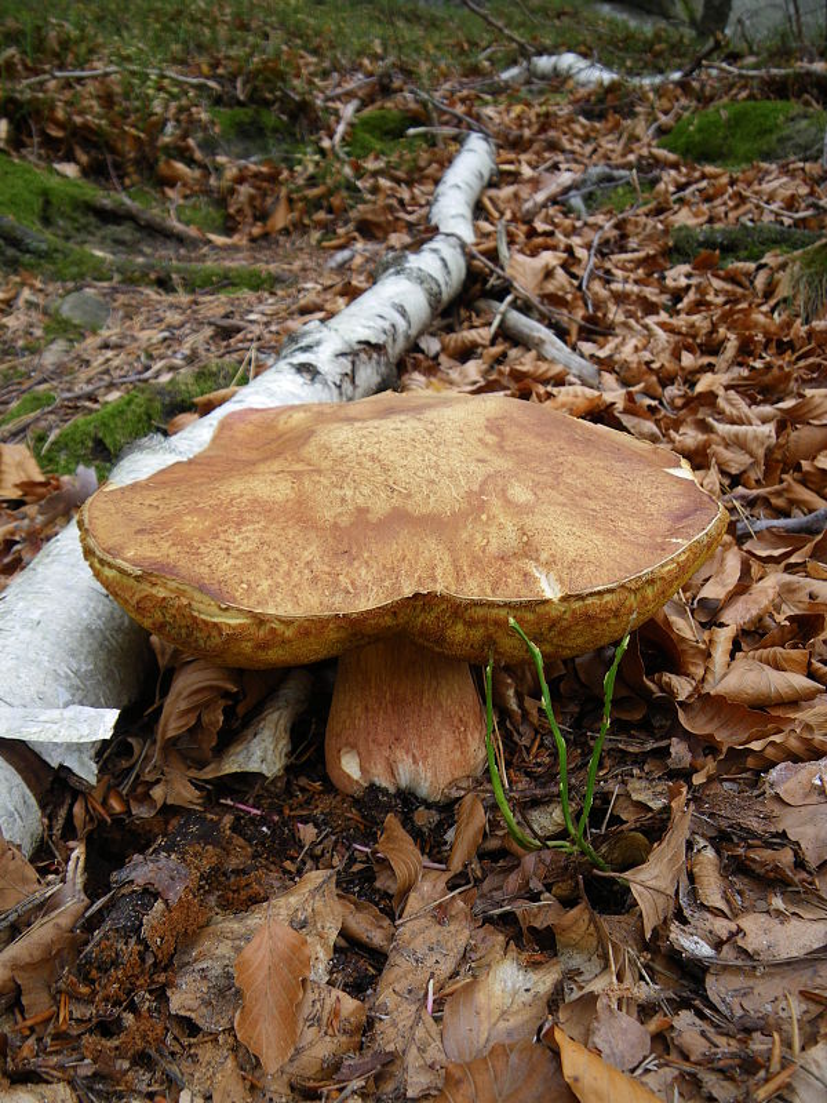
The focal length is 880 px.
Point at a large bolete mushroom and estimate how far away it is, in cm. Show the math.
Pixel: (400, 559)
Edge pixels: (97, 575), (720, 537)
Size in pixels = √((720 - 97)² + (575 - 537)²) = 624 px
Real size ≈ 20.8 cm
Distance from the camera = focal length · real size / size in pixels = 880 · 20.8 / 624 = 29.3 cm
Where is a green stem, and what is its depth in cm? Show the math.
Pixel: (553, 727)
Edge pixels: (512, 616), (575, 837)
Size in pixels = √((575 - 512)² + (837 - 616)²) = 230 px
Real size ≈ 6.9 cm
Distance from the camera = focal length · real size / size in pixels = 880 · 6.9 / 230 = 26.4 cm
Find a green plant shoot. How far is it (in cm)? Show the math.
Pixel: (563, 760)
Edge pixels: (510, 616), (560, 848)
Size in pixels = √((560 - 510)² + (848 - 616)²) = 237 px
Real size ≈ 7.3 cm
Distance from the camera = focal length · real size / size in pixels = 880 · 7.3 / 237 = 27.1 cm
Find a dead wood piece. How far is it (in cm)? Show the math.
Pixel: (543, 342)
Edge pixels: (478, 299), (598, 381)
Size in pixels = √((598 - 478)² + (381 - 299)²) = 145 px
Real size ≈ 9.6 cm
Distance from the camera = focal length · real size / size in pixels = 880 · 9.6 / 145 = 58.3 cm
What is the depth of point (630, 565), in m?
0.278
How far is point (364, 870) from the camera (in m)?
0.310
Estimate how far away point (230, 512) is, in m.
0.294
